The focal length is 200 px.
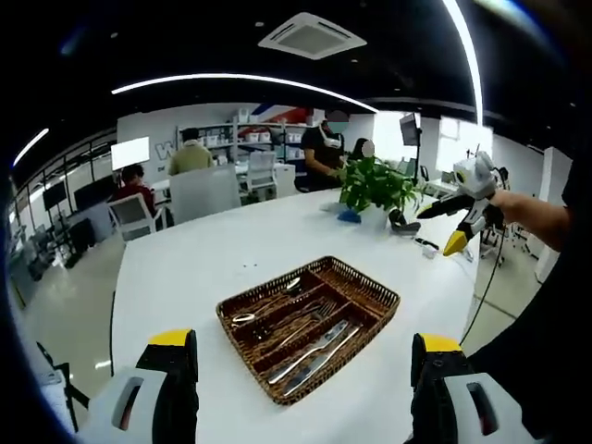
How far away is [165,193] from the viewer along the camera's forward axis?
2570 millimetres

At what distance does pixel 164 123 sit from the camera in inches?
126.58

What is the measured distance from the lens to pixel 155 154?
3.412 metres

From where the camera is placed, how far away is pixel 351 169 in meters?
0.779

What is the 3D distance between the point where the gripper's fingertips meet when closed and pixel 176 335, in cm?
8.1

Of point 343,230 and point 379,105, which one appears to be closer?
point 343,230

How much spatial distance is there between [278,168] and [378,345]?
9.639 feet

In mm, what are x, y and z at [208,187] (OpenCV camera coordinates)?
(-607, -324, 1056)

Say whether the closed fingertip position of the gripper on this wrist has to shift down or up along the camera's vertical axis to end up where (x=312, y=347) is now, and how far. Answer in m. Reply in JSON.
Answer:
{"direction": "down", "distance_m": 0.160}

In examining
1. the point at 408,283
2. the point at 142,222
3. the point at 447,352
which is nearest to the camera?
the point at 447,352

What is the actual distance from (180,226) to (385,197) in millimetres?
992

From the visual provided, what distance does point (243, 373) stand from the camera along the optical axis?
288 millimetres

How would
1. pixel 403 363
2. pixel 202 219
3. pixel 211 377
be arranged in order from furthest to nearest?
pixel 202 219 > pixel 403 363 > pixel 211 377

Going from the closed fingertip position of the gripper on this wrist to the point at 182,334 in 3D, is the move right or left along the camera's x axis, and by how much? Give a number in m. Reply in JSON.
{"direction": "left", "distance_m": 0.061}

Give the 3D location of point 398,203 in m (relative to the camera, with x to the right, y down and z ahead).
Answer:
(0.351, -0.145, 0.695)

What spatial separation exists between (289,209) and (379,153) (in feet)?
17.404

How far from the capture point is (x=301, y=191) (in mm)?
1854

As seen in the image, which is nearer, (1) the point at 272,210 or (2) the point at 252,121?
(1) the point at 272,210

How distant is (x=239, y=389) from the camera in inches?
10.06

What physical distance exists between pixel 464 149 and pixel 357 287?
5358 millimetres

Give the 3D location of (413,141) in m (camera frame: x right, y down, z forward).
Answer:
(1.124, -1.062, 1.679)

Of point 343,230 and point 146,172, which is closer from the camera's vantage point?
point 343,230

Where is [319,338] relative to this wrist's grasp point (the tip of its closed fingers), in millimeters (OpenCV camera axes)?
(26, 149, 241)

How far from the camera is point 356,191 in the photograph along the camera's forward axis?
2.601 ft

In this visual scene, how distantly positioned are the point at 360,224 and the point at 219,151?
189.61 inches

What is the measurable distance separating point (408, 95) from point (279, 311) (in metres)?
5.307

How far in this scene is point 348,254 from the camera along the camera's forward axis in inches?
26.41
